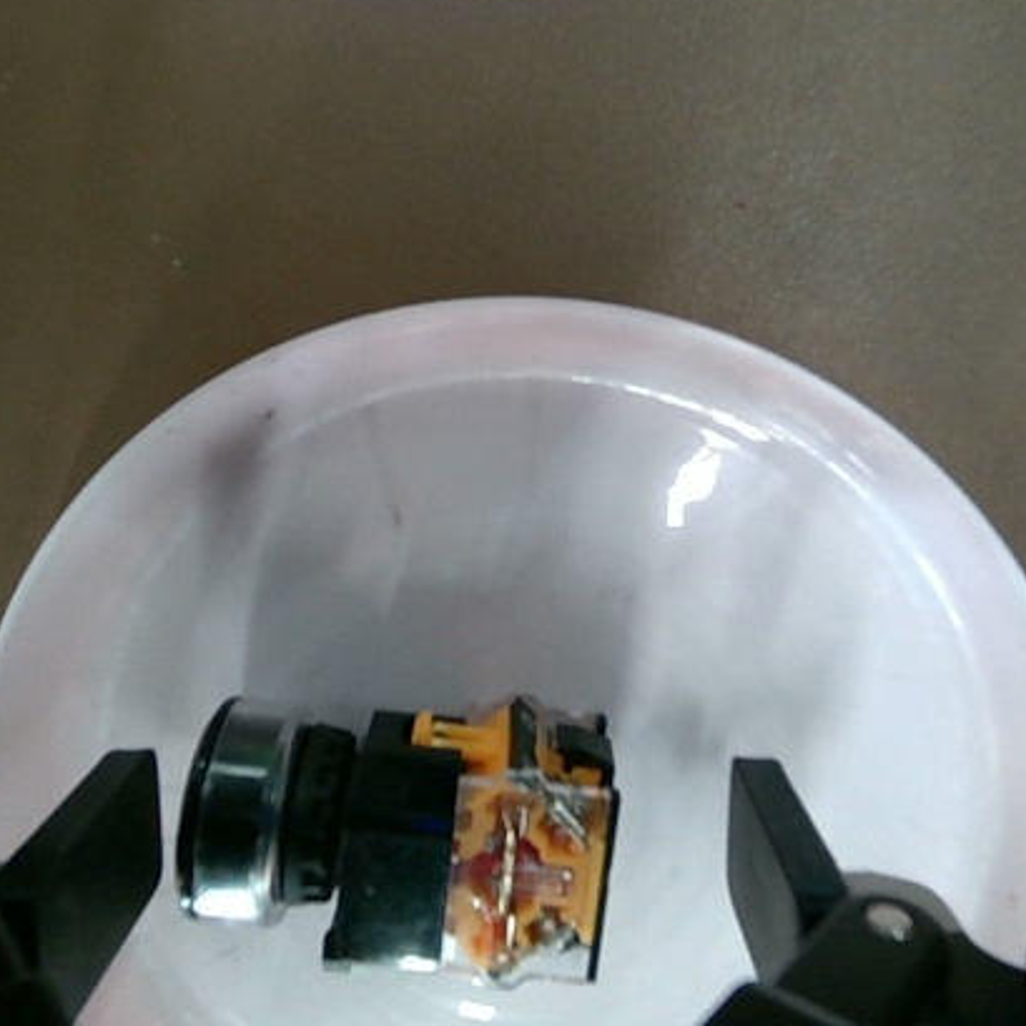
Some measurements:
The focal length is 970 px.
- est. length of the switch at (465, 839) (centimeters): 6.5
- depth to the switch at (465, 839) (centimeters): 14.7
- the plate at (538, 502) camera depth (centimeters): 16.4
